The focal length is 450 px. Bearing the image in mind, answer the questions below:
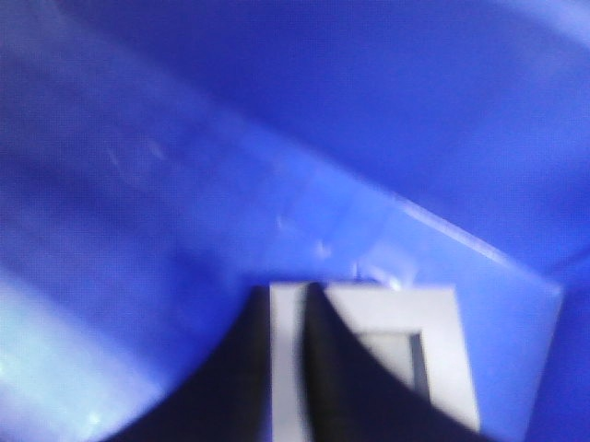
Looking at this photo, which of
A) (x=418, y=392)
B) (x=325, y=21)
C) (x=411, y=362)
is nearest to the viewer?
(x=418, y=392)

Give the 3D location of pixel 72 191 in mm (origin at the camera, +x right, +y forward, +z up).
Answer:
(-150, 323, 7)

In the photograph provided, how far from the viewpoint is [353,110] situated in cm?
29.7

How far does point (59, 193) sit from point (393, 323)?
242 millimetres

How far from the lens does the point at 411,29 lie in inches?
9.08

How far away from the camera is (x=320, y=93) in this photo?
30.0 centimetres

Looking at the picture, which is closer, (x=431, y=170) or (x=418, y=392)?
(x=418, y=392)

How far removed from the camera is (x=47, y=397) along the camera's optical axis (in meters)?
0.265

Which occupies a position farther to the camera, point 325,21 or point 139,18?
point 139,18

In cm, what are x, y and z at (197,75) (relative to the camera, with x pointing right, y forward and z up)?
(-6.8, 35.6, 9.8)

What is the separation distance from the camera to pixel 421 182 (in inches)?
12.54

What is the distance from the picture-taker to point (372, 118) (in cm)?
29.3

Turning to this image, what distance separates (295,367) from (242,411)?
0.149 meters

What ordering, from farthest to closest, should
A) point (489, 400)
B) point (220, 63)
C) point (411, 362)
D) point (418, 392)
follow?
point (220, 63), point (489, 400), point (411, 362), point (418, 392)

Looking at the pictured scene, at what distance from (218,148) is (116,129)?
0.078 metres

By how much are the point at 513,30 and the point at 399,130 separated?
0.307ft

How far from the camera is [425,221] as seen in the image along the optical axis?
336 millimetres

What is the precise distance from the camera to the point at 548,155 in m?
0.248

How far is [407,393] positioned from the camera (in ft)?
0.242

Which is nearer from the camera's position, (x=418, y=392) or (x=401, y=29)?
(x=418, y=392)

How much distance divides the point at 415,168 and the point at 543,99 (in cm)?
9.8

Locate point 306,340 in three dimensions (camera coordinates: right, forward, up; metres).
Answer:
(0.005, 0.098, -0.030)

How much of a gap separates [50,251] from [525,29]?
301 millimetres
